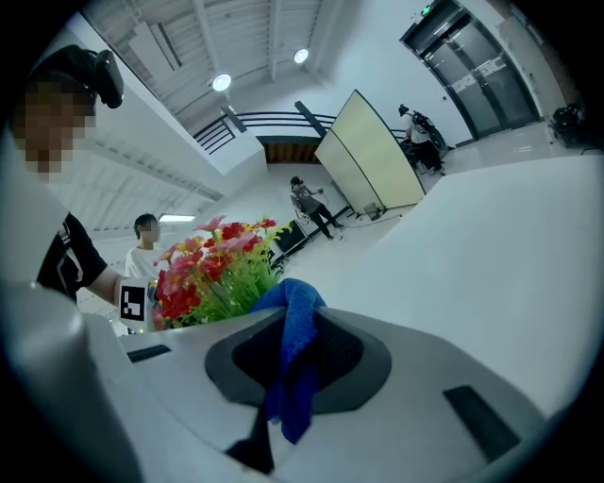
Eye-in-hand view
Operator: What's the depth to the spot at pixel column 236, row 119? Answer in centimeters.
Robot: Its depth is about 258.0 cm.
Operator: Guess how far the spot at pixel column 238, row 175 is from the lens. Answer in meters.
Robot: 3.086 m, roughly.
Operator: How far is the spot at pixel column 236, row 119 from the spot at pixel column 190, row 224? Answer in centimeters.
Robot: They're about 319.7 cm apart.
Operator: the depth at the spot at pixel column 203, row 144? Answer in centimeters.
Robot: It's about 253.9 cm away.
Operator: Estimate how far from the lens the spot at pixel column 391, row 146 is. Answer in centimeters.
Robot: The spot at pixel column 391, row 146 sits about 149.8 cm away.
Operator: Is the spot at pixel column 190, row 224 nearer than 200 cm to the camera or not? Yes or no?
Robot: no
